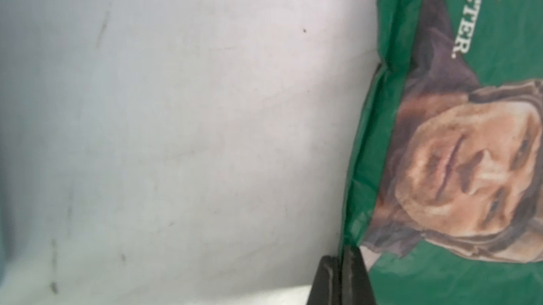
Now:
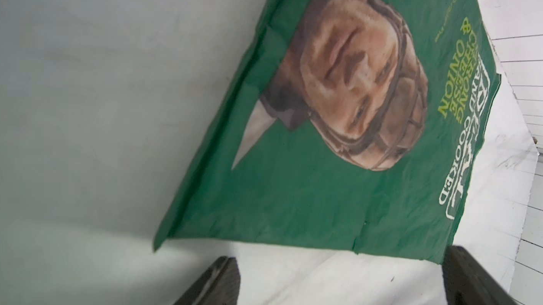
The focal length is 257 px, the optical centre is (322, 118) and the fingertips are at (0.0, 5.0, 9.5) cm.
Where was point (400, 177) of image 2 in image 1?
out of view
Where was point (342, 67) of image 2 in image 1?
[454, 180]
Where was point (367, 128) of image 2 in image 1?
[512, 217]
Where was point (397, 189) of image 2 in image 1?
out of view
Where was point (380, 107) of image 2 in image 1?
[528, 187]
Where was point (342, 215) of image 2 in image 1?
out of view
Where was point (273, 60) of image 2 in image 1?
[365, 212]
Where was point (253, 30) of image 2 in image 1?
[343, 189]
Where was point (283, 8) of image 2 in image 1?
[364, 160]
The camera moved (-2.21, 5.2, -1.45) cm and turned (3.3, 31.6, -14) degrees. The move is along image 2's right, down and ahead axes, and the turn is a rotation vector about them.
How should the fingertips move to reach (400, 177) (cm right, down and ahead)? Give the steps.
Match in image 1: out of view, so can't triangulate
Depth ≈ 15.9 cm
Right of the camera ≈ 4.8 cm
Down from the camera ≈ 3.4 cm
Offset = (right, down, depth) − fingertips = (4.8, 3.4, 15.9) − (0.0, 5.0, 9.5) = (4.8, -1.6, 6.4) cm
If I closed now, would that point be between the fingertips? no
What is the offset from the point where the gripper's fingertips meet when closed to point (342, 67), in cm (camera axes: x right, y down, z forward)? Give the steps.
Match in image 1: (454, 180)
Lens distortion: small
With the camera's turn undone = (454, 180) rotated by (-3.3, -31.6, 14) degrees = (286, 201)
Disparity in y = 201 − 67 = 134 px
Pixels from centre = 201 − 118 = 83 px
Depth = (focal length × move down − pixels from centre × move ahead) / disparity = (257 × 5.2 − 83 × (-1.45)) / 134 = (1336.4 − (-120.35)) / 134 = 1456.75 / 134 = 10.9 cm
Right of the camera ≈ 0.8 cm
Down from the camera ≈ -2.0 cm
Offset = (right, down, depth) − fingertips = (0.8, -2.0, 10.9) − (0.0, 5.0, 9.5) = (0.8, -7.0, 1.4) cm
If I closed now, would that point be between the fingertips? no
